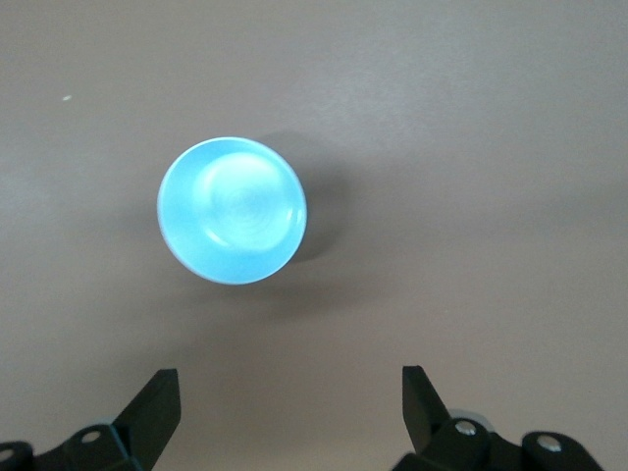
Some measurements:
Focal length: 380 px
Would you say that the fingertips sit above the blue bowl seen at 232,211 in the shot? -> no
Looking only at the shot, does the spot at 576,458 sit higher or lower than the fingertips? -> lower
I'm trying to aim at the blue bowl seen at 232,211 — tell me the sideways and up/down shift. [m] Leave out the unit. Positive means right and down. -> [-0.066, -0.061]
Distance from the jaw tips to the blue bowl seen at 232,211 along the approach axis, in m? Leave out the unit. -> 0.200
